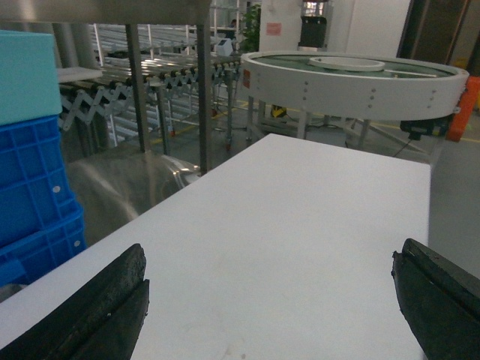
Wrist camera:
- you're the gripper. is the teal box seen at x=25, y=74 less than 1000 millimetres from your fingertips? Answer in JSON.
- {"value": true}
